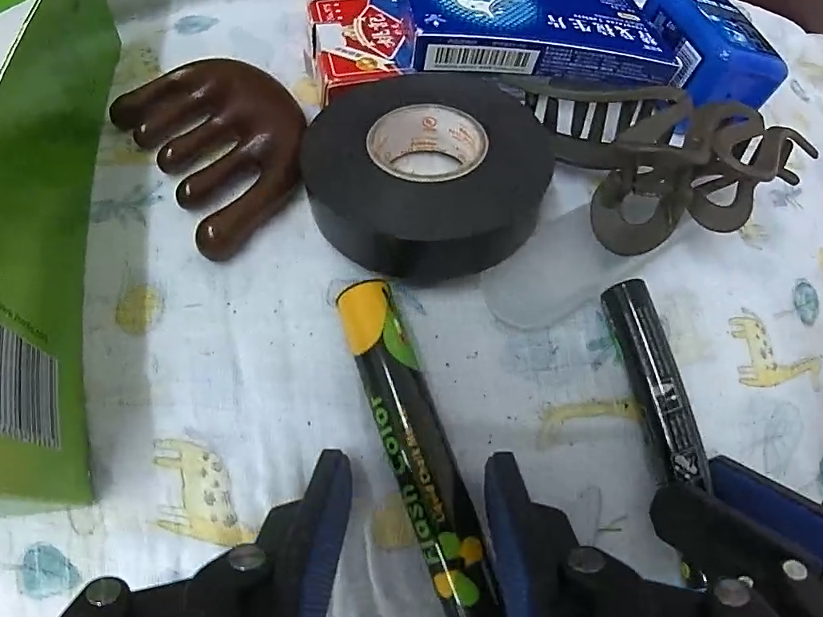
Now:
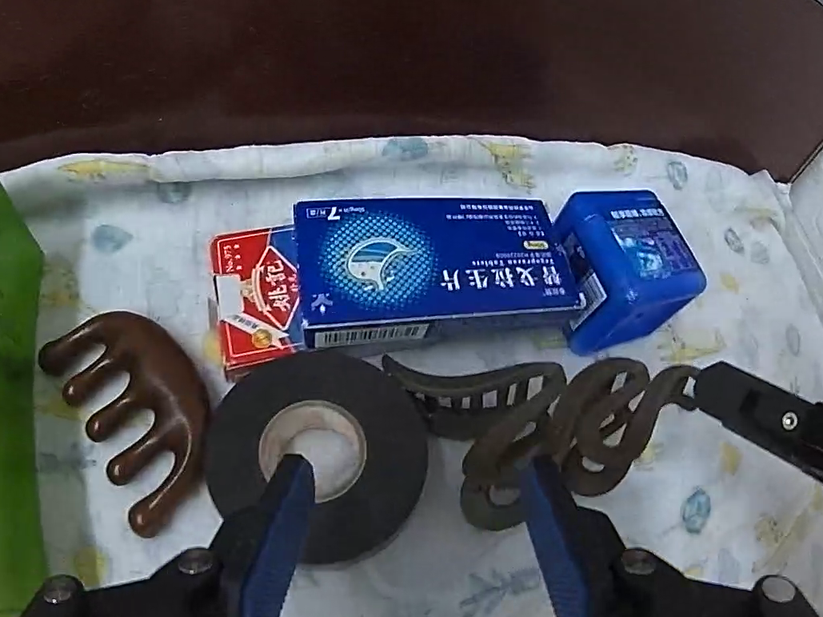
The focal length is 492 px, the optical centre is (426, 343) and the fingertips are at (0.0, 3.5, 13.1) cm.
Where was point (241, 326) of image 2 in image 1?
[343, 55]
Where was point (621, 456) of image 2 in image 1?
[756, 174]
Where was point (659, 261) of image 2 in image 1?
[744, 38]
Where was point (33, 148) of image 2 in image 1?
out of view
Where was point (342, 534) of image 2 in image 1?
[461, 224]
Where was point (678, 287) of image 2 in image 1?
[765, 64]
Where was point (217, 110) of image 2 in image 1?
out of view
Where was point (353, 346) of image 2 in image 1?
[462, 74]
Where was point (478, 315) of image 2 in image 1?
[586, 50]
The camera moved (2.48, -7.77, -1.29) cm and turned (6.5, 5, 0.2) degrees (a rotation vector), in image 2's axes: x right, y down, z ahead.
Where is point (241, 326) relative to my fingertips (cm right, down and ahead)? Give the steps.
In image 1: (343, 55)
Lens distortion: too large to triangulate
Estimated depth ≈ 17.1 cm
Right of the camera ≈ -6.8 cm
Down from the camera ≈ -0.6 cm
Offset = (right, down, depth) - fingertips = (-6.8, -0.6, 17.1) - (0.0, 3.5, 13.1) = (-6.8, -4.1, 4.0) cm
Between the fingers? no
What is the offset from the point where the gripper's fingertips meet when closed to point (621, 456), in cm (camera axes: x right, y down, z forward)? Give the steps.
In image 1: (756, 174)
Lens distortion: too large to triangulate
Estimated depth ≈ 15.3 cm
Right of the camera ≈ 6.5 cm
Down from the camera ≈ 3.8 cm
Offset = (right, down, depth) - fingertips = (6.5, 3.8, 15.3) - (0.0, 3.5, 13.1) = (6.5, 0.3, 2.2) cm
Between the fingers? no
